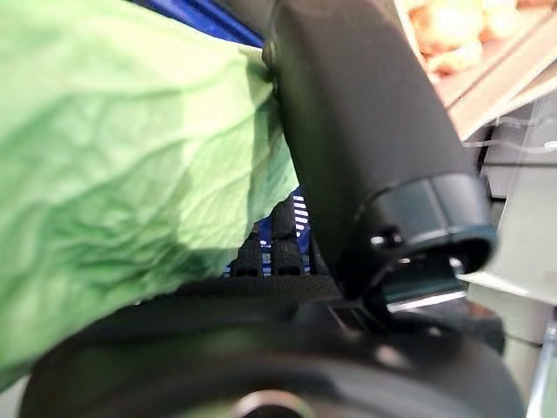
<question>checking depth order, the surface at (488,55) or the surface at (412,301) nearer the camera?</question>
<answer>Looks like the surface at (412,301).</answer>
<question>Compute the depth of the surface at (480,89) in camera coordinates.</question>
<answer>Around 0.32m.</answer>
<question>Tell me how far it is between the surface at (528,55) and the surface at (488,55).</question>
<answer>I'd say 0.04m.</answer>
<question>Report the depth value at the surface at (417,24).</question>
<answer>Its depth is about 0.29m.</answer>
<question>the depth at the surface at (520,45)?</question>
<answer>I'd estimate 0.32m.</answer>
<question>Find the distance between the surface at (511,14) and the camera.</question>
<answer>Roughly 0.32m from the viewpoint.</answer>
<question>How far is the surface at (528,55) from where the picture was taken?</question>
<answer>Close to 0.31m.</answer>
